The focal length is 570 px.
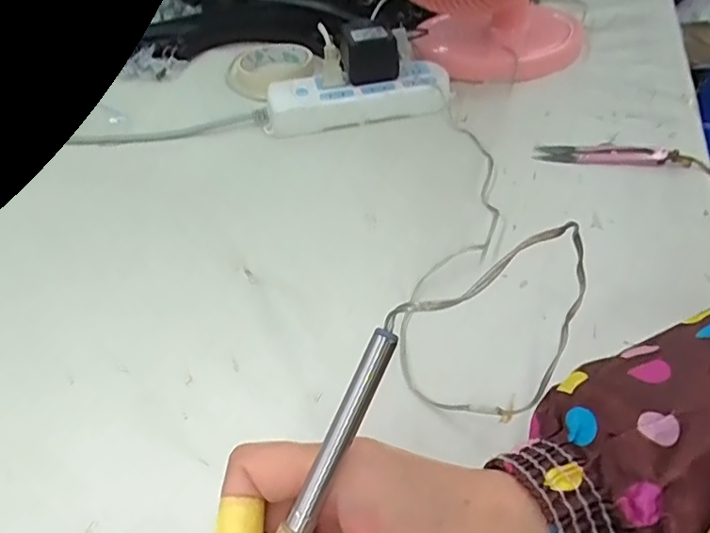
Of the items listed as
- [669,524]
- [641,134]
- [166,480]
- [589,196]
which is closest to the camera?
[669,524]

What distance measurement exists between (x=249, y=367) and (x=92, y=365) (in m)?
0.102

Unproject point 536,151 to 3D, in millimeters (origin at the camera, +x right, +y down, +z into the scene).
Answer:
(160, -102, 502)

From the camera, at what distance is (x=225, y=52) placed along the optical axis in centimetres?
73.1

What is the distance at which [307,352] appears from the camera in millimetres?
344

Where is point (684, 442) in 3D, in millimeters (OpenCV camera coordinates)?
(123, 66, 213)

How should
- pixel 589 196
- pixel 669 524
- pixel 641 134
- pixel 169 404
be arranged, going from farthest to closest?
pixel 641 134
pixel 589 196
pixel 169 404
pixel 669 524

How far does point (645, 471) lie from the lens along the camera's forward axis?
207mm

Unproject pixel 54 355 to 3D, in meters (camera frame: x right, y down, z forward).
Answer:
(-0.195, 0.058, 0.369)

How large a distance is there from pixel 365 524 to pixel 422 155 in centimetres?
39.2

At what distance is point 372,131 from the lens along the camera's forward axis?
22.37 inches

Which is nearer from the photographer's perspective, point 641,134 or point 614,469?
point 614,469

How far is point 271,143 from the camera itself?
56.1cm

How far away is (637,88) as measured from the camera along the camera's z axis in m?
0.548

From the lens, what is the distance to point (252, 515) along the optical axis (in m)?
0.194

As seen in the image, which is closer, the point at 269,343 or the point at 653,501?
the point at 653,501

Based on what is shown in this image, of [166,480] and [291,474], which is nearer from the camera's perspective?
[291,474]

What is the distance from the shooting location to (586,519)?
0.203 m

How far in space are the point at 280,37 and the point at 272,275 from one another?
43.9cm

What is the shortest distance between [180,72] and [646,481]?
26.67 inches

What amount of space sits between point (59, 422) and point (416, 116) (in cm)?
41.9

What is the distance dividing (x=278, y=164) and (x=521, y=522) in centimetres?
42.1

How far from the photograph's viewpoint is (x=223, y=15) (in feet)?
2.509
